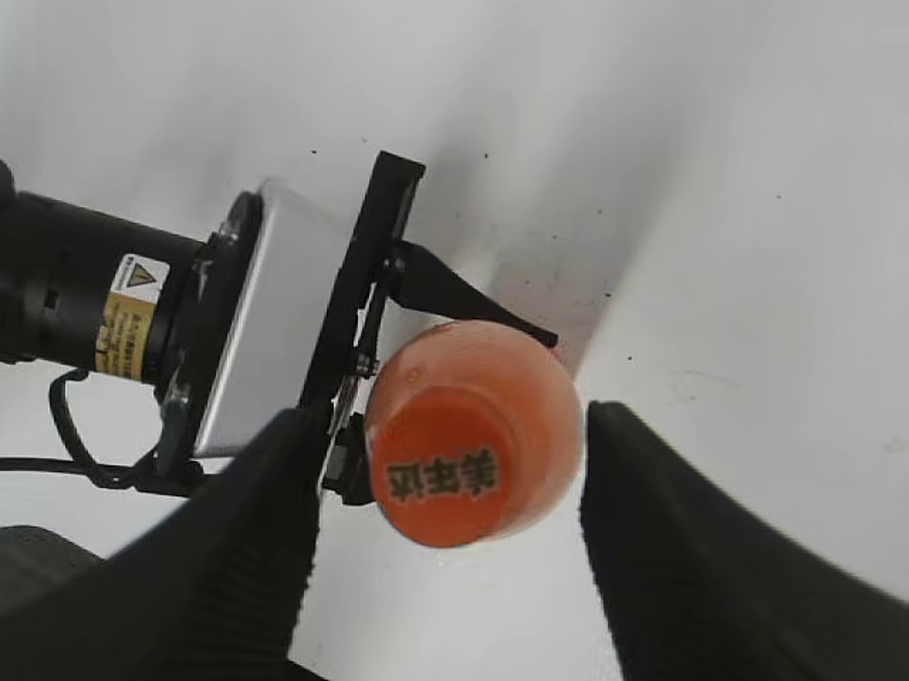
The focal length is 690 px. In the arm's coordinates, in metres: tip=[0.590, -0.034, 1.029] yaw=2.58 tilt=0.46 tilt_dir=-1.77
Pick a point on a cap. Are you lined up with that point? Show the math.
Cap: pixel (441, 481)
Going straight down, the gripper lands at: (459, 449)
Gap right in the image ≈ -0.003 m
Gap up in the image ≈ -0.007 m
Image right, in the arm's axes = (cos(yaw), sin(yaw)) = (cos(2.58), sin(2.58)) = (-0.846, 0.533)
Image up, in the arm's axes = (-sin(yaw), cos(yaw)) = (-0.533, -0.846)
Move = gap right × image right + gap up × image up = -0.003 × (-0.846, 0.533) + (-0.007) × (-0.533, -0.846) = (0.006, 0.004) m
Target = tip + move = (0.590, -0.034) + (0.006, 0.004) = (0.596, -0.030) m
Length of the move = √(0.006² + 0.004²) = 0.007 m
Lined up (within 0.02 m)? 0.007 < 0.02, so yes
